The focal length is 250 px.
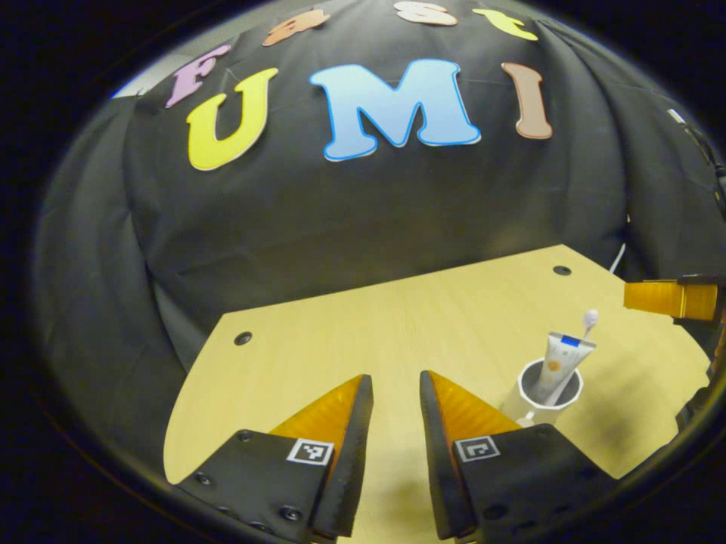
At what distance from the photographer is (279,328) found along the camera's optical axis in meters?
0.669

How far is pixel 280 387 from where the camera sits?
0.441 metres

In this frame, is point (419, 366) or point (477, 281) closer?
point (419, 366)

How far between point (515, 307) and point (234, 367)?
747 mm

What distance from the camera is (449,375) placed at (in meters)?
0.391

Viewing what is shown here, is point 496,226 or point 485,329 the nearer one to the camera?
point 485,329

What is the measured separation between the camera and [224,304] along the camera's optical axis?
80.9cm

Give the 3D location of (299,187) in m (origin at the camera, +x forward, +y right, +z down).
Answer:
(0.608, -0.181, -0.264)

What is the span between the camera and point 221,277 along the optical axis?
751mm

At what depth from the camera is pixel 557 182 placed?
0.567 m

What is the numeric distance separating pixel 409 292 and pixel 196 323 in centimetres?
92.2

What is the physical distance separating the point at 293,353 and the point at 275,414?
0.196 metres

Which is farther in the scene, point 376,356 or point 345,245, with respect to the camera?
point 345,245

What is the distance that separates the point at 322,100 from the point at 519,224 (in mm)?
740

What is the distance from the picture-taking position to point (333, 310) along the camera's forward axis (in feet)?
2.291

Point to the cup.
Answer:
(538, 412)

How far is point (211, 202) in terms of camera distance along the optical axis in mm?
615

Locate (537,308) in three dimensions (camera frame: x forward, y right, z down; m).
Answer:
(0.475, 0.430, 0.105)
